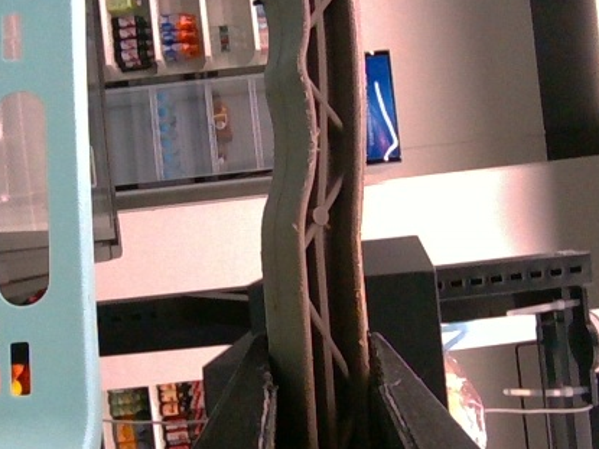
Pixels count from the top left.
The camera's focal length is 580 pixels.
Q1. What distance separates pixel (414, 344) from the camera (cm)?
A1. I'd estimate 30.3 centimetres.

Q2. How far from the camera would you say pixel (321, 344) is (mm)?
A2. Depth: 87 millimetres.

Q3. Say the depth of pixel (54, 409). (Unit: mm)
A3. Depth: 270 millimetres.

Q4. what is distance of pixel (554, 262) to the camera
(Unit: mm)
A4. Its depth is about 741 millimetres.

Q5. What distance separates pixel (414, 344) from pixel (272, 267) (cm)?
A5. 23.1 centimetres or so.

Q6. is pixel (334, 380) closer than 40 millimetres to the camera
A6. No.

